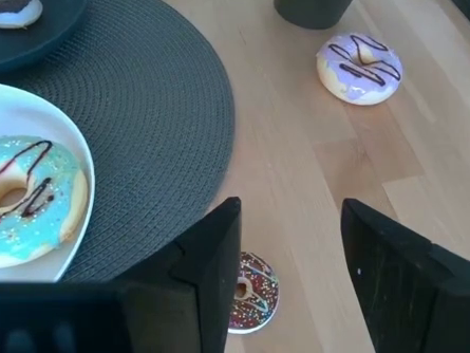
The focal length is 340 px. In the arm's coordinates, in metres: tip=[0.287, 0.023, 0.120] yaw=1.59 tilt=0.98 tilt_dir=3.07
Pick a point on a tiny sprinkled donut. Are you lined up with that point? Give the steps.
Tiny sprinkled donut: pixel (248, 290)
Where the gripper would land if it went straight down: (254, 307)
Error right in the image ≈ -0.004 m
Error up in the image ≈ 0.010 m
Image right, in the arm's axes = (cos(yaw), sin(yaw)) = (cos(1.59), sin(1.59)) = (-0.019, 1.000)
Image up, in the arm's axes = (-sin(yaw), cos(yaw)) = (-1.000, -0.019)
Move = error right * image right + error up * image up = -0.004 * (-0.019, 1.000) + 0.010 * (-1.000, -0.019) = (-0.010, -0.004) m
Target = tip + move = (0.287, 0.023) + (-0.010, -0.004) = (0.277, 0.019) m
Distance to move = sqrt((-0.010)^2 + (-0.004)^2) = 0.011 m
Lined up (within 0.02 m)? 0.011 < 0.02, so yes
